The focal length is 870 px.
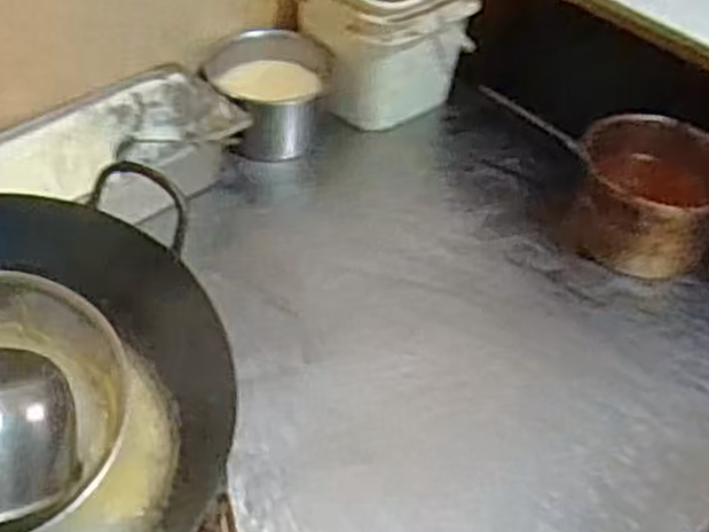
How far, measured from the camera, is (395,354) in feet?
3.12

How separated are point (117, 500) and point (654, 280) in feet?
2.27

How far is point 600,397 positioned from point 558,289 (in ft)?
0.46

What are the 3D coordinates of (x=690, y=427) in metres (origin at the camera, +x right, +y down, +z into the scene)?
(0.333, 0.160, 0.918)

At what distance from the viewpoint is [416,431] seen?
2.860ft

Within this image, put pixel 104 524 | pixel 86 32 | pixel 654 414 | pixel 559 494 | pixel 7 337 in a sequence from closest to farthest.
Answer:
pixel 104 524, pixel 7 337, pixel 559 494, pixel 654 414, pixel 86 32

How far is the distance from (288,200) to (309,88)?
0.18 metres

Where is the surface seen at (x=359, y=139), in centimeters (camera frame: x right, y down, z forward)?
(0.5, -17.6, 120.5)

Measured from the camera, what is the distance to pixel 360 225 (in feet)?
3.60

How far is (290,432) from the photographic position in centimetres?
85.7

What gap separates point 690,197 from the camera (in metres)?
1.05

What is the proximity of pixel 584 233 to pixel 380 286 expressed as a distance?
25.7 cm

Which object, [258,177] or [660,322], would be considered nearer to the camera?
[660,322]

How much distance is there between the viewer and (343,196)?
3.711 ft

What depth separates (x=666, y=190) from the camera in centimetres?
106.2

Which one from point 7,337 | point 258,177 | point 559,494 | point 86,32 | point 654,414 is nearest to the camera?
point 7,337

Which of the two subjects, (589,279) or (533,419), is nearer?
(533,419)

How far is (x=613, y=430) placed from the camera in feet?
2.99

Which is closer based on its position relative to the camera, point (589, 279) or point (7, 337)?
point (7, 337)

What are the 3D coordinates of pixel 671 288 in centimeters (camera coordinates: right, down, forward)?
(36.6, 2.5, 105.7)

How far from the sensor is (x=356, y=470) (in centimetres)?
83.4

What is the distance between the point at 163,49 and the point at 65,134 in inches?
7.03

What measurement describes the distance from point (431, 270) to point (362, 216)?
122 mm
